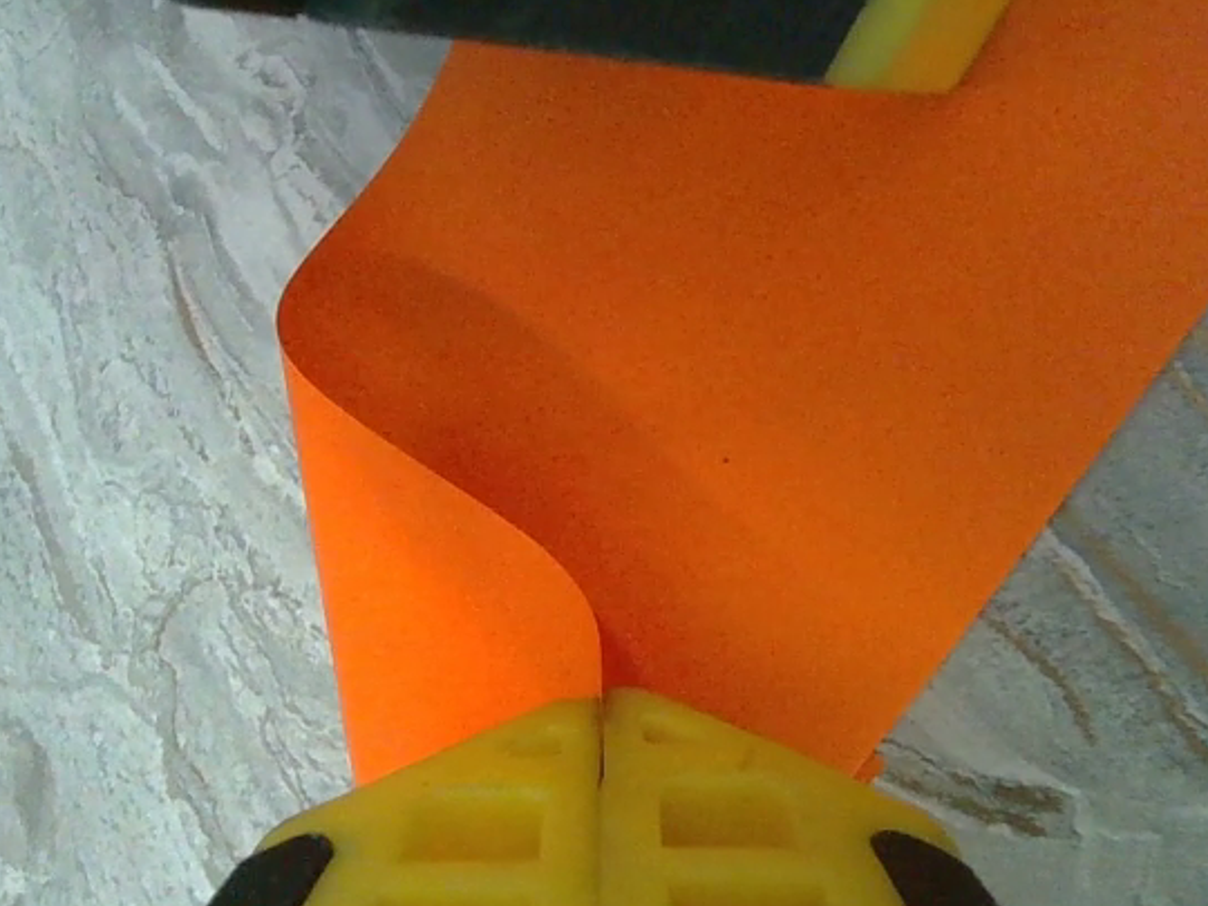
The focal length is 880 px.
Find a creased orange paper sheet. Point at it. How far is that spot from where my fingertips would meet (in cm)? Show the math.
Where the fingertips would meet: pixel (601, 738), depth ≈ 9.3 cm
Creased orange paper sheet: pixel (714, 374), depth ≈ 10.6 cm
Ahead = object depth - fingertip depth = 10.6 - 9.3 = 1.3 cm
Right of the fingertips ≈ 1.4 cm
Down from the fingertips ≈ -3.9 cm
Total distance = √(ahead² + right² + down²) = √(1.3² + 1.4² + (-3.9)²) = 4.3 cm
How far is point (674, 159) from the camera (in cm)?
10.9
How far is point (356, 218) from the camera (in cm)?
13.3
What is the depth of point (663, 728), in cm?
8.3
